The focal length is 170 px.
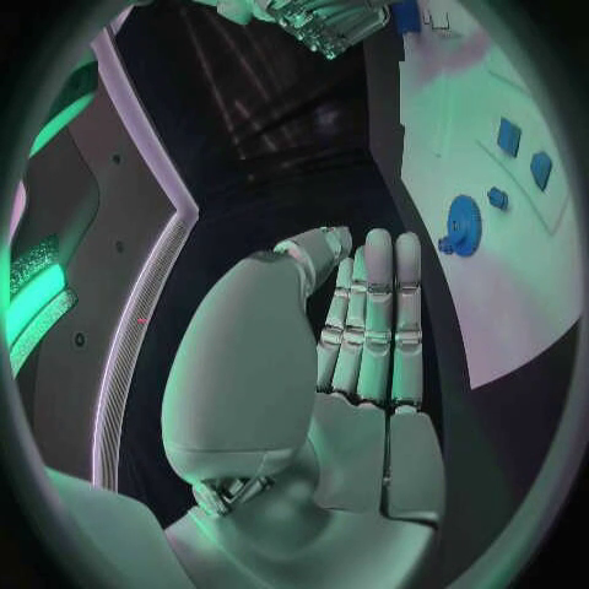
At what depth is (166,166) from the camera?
1443 mm

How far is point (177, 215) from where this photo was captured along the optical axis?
5.292ft

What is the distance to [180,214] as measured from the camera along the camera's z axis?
5.440 ft

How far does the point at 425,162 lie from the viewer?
195 millimetres

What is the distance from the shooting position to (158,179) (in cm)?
136.0
